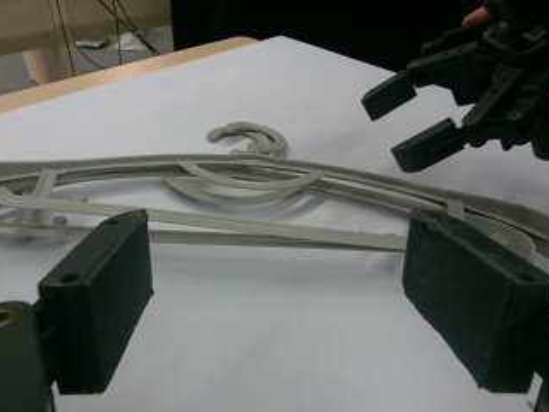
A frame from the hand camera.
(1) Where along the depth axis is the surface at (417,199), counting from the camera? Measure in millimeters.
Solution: Its depth is about 302 mm.
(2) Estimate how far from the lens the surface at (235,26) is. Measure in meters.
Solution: Its depth is about 1.397 m.
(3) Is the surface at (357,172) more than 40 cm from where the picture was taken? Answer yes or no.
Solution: No
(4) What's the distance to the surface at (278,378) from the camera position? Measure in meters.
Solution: 0.199 m, roughly.
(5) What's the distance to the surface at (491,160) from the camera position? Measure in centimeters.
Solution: That's 40.1 cm.
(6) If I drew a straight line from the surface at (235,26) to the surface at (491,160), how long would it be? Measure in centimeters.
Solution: approx 123.6 cm
